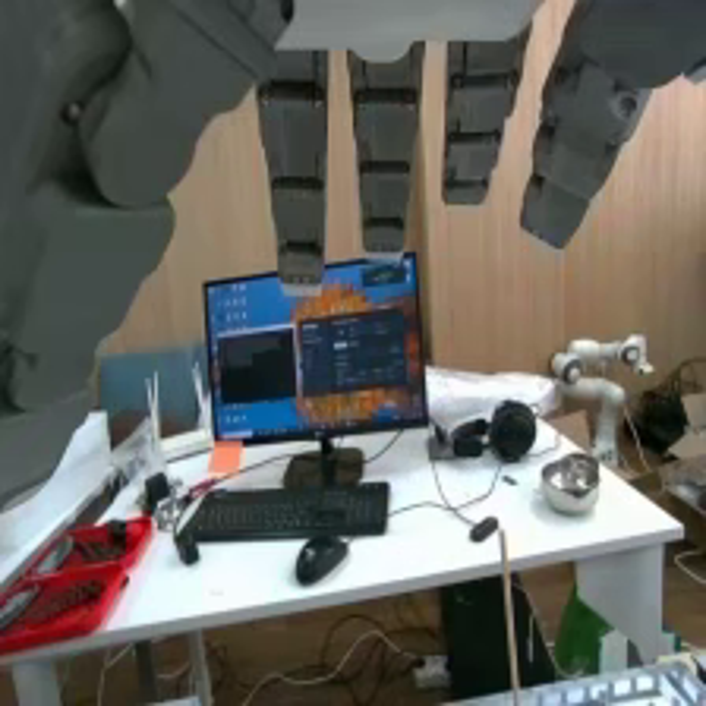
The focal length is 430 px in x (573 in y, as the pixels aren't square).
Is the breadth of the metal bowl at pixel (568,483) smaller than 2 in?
No
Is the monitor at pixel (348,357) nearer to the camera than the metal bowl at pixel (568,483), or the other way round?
The metal bowl
